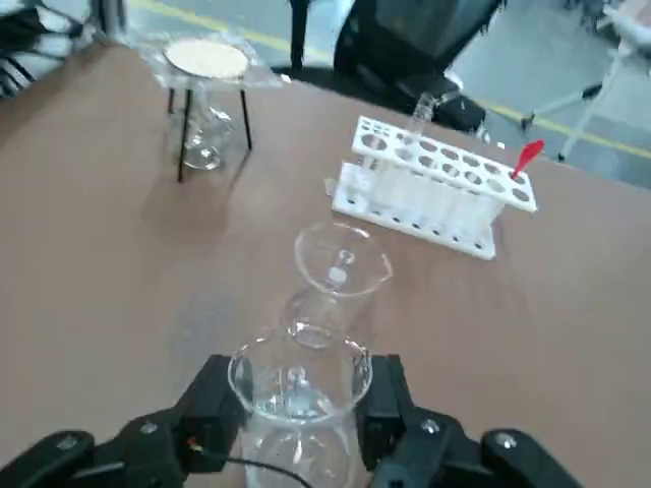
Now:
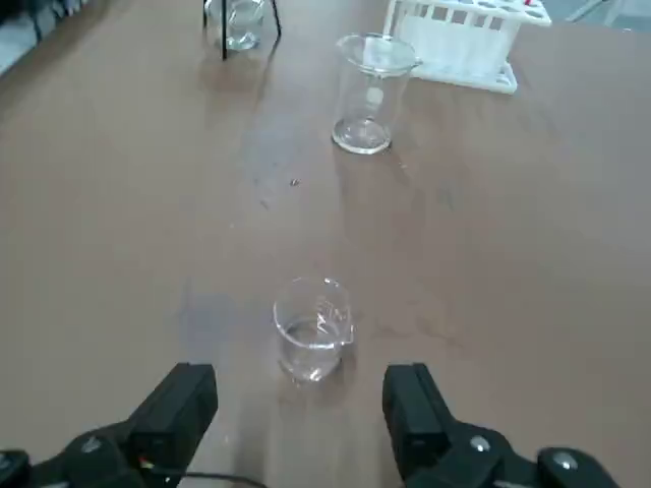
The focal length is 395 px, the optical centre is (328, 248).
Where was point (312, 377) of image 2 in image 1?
out of view
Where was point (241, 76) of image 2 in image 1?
[194, 210]
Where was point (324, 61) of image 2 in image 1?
[294, 194]
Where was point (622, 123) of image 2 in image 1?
[595, 309]
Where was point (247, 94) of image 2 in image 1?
[196, 239]
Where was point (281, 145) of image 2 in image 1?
[221, 326]
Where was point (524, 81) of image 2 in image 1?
[503, 245]
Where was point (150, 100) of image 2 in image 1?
[77, 239]
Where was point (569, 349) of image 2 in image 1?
out of view
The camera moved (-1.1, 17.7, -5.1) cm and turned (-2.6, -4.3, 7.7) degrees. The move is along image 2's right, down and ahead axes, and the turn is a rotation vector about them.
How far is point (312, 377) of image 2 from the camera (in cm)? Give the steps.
In image 1: out of view, so can't triangulate
Depth ~ 26.8 cm
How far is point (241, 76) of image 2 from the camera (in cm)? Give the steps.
In image 1: (194, 210)
Lens distortion: small
Corrected for the turn = (194, 210) rotated by (2.6, 4.3, -7.7) degrees = (221, 209)
Parallax in y = 209 - 76 = 133 px
Pixels from centre = 209 - 248 = -39 px
Depth = (focal length * move down - pixels from centre * move ahead) / parallax = (395 * 17.7 - (-39) * (-5.1)) / 133 = (6991.5 - 198.9) / 133 = 6792.6 / 133 = 51.1 cm
